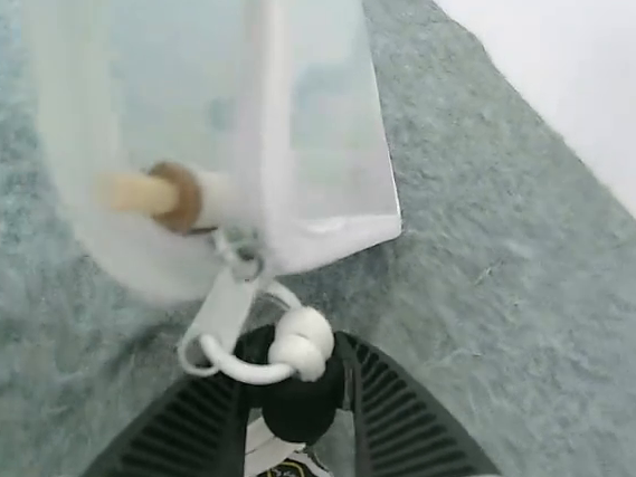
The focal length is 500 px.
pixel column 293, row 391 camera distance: 4.3 in
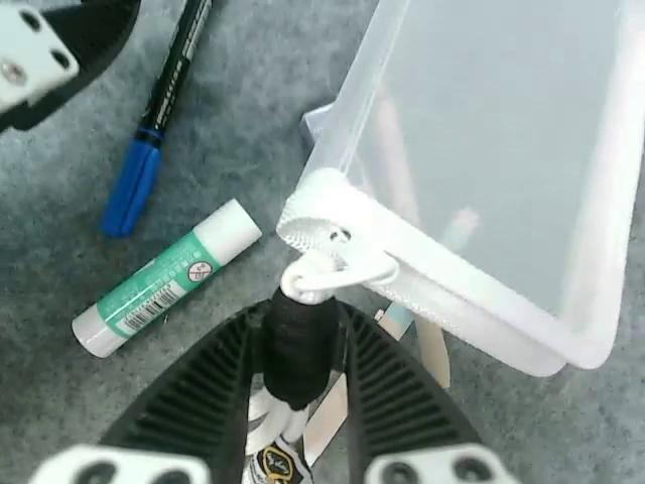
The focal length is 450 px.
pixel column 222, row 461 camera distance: 3.2 in
